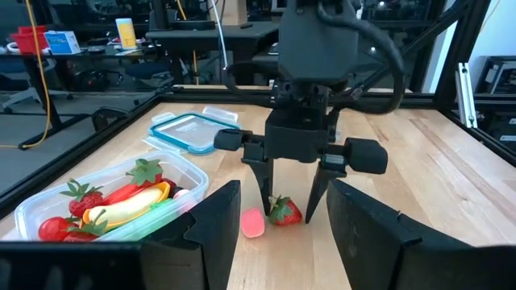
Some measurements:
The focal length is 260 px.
- 0.066m wide hole, the strawberry at pixel (284,211) pass or not
Reply YES or NO.
- YES.
